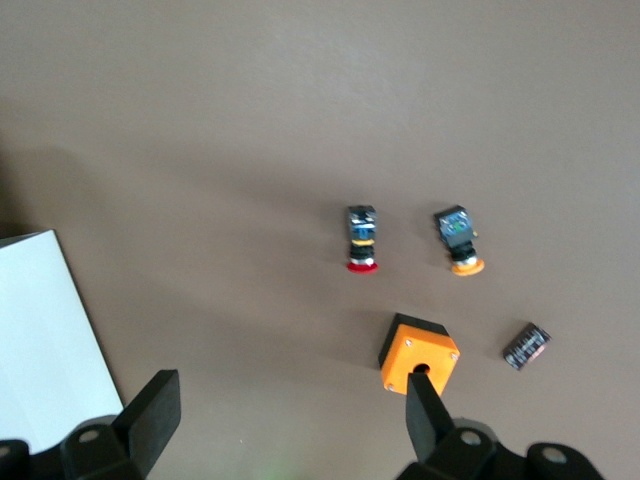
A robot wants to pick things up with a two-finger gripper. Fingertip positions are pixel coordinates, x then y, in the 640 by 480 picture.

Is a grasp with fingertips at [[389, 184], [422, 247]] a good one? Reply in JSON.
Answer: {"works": false, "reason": "misses"}

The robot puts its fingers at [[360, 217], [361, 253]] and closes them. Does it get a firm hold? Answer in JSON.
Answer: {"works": false, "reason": "too_narrow"}

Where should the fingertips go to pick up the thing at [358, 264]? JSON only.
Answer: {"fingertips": [[341, 237], [380, 237]]}

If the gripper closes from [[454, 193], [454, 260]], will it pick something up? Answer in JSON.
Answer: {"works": false, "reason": "finger_hits_object"}

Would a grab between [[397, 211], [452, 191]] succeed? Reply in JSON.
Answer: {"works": false, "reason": "misses"}

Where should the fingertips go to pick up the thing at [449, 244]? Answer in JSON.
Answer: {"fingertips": [[435, 247], [480, 229]]}

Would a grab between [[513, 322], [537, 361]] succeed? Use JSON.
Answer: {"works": true}

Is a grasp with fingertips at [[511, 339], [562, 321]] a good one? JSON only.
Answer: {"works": false, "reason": "slips"}

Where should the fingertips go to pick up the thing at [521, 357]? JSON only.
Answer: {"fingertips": [[503, 364], [545, 322]]}

